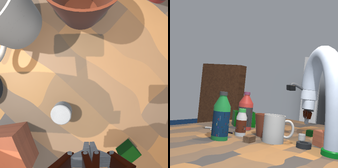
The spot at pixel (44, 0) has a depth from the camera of 188mm.
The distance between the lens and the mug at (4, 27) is 110mm.
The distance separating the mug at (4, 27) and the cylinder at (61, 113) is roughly 130mm.
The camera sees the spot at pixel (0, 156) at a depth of 148mm.
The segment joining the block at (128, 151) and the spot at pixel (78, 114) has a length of 103mm.
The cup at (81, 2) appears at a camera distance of 188mm.
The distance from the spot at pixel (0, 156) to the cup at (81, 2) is 272mm.
